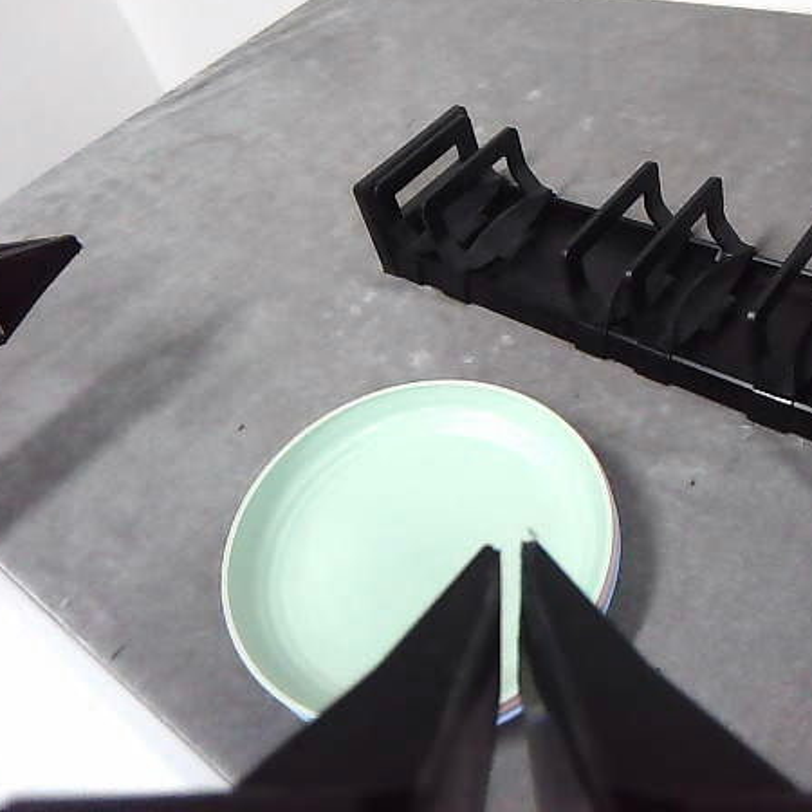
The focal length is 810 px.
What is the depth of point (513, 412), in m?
0.474
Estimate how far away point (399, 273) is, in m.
0.626
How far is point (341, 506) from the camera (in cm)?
47.3
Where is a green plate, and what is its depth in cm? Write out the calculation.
Pixel: (374, 506)
Opposite edges: (226, 548), (618, 551)
Apparent size = √((618 - 226)² + (551 - 548)²) = 392 px
True size ≈ 20.7 cm
Depth = focal length · true size / apparent size = 810 · 20.7 / 392 = 42.8 cm
